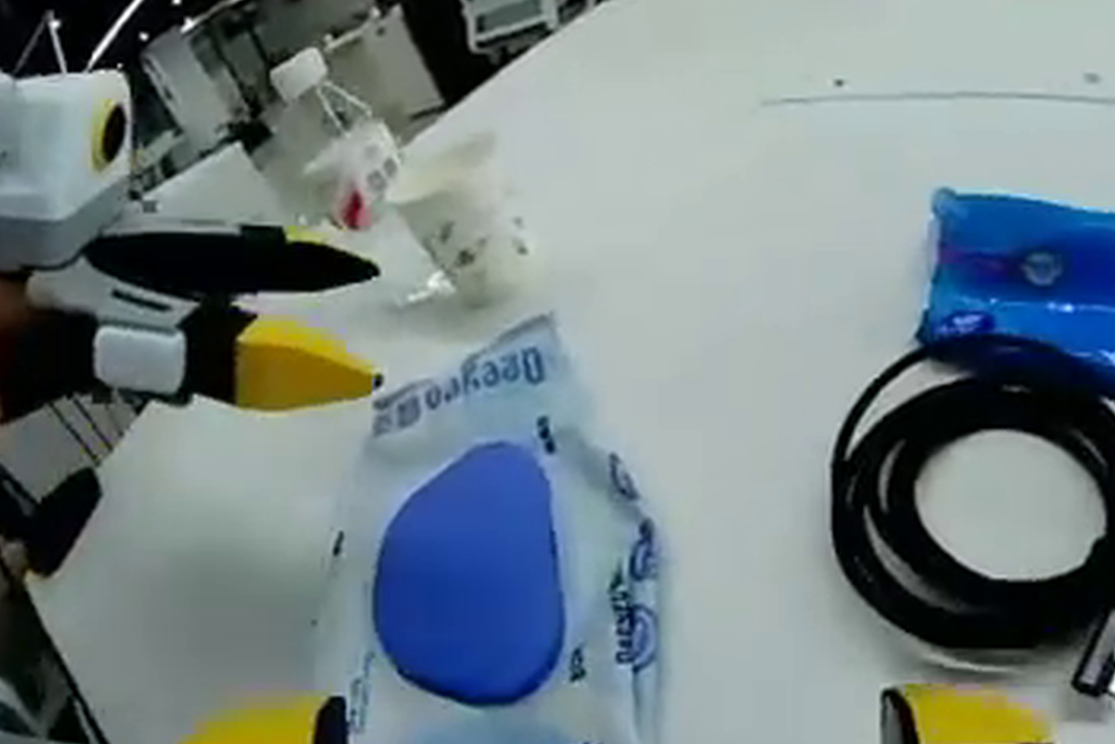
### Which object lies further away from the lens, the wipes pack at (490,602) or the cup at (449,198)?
The cup is further.

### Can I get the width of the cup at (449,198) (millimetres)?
Roughly 52 mm.

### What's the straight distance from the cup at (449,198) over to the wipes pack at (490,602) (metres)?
approx 0.205 m

